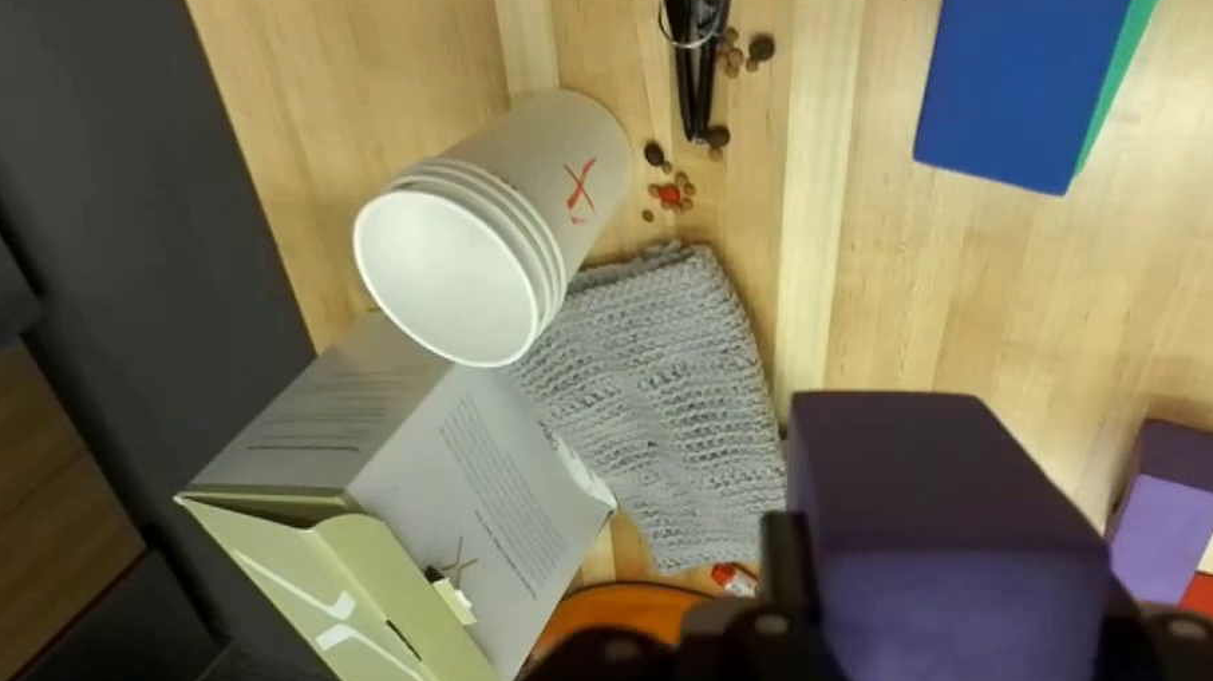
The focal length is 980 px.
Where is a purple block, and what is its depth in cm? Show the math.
Position in the image: (959, 672)
Opposite edges: (817, 587), (1118, 587)
Size in the image = 1118 − 817 = 301 px
Physical size ≈ 4.0 cm
Distance = focal length × physical size ÷ size in the image = 980 × 4.0 ÷ 301 = 13.0 cm
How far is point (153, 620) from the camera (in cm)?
295.3
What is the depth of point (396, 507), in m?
0.453
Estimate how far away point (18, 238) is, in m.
2.125
